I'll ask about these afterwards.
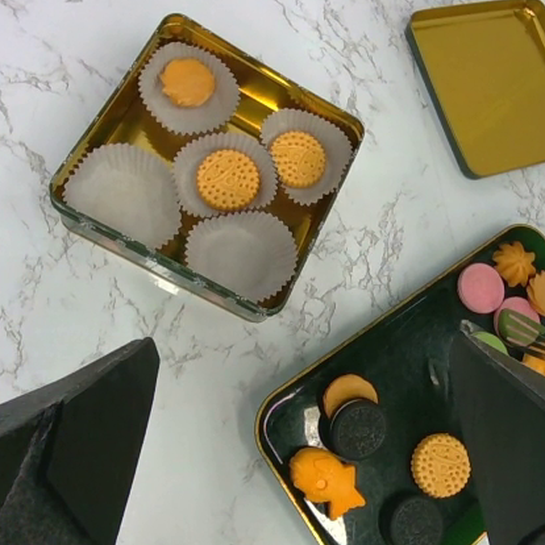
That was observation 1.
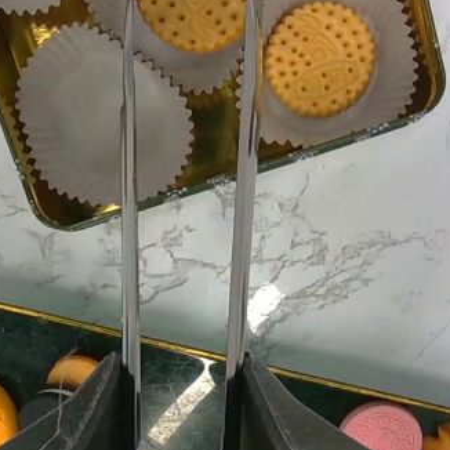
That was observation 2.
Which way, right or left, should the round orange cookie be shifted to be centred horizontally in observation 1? right
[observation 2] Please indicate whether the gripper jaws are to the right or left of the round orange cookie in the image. left
